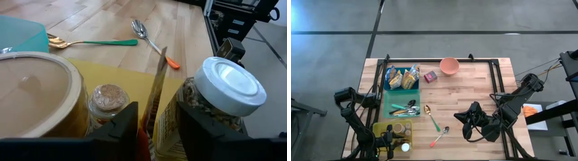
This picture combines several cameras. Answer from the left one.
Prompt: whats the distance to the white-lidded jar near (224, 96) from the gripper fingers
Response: 4.6 centimeters

